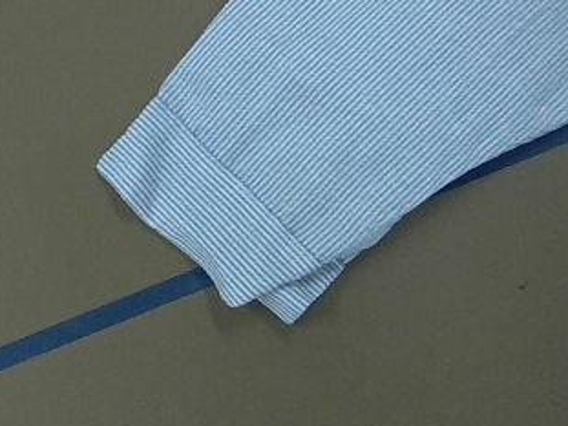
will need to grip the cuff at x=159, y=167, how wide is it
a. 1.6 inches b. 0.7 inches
a. 1.6 inches
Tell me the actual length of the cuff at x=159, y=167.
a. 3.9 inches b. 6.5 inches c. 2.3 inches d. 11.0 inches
a. 3.9 inches
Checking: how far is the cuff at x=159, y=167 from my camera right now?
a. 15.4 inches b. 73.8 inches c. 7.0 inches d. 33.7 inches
a. 15.4 inches
